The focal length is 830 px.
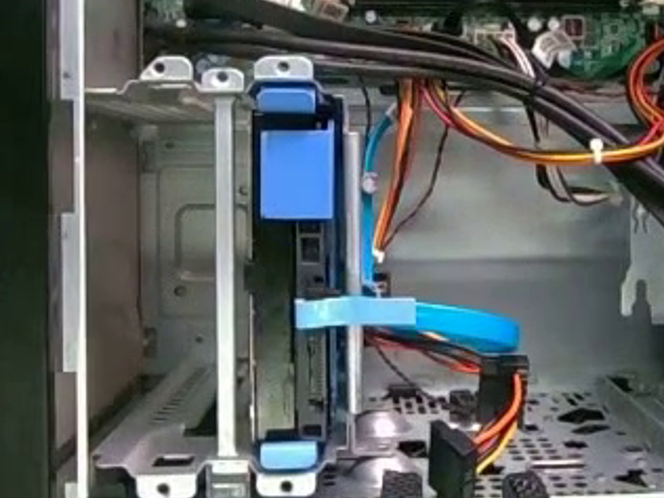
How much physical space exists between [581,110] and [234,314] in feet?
0.52

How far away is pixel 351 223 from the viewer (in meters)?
0.26

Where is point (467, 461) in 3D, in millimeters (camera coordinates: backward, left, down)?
(-226, -37, 57)

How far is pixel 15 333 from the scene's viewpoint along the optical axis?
0.778 ft

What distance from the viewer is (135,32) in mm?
381

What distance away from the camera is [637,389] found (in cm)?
40.1

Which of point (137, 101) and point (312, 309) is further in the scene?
point (137, 101)

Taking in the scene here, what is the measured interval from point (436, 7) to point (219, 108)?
16.5 centimetres

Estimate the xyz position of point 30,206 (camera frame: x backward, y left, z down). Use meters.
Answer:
(-0.234, 0.081, -0.012)

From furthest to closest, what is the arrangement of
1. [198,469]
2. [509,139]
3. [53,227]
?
[509,139] → [198,469] → [53,227]

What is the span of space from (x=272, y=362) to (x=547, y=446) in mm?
126

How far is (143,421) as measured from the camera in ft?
1.00

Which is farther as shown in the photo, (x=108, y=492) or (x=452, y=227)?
(x=452, y=227)

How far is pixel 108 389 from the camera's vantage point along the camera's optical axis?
326 mm

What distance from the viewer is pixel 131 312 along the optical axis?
1.246 ft

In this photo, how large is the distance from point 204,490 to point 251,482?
14 mm

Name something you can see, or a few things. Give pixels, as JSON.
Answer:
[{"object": "blue cable", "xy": [375, 312]}]

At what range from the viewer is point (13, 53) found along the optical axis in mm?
230
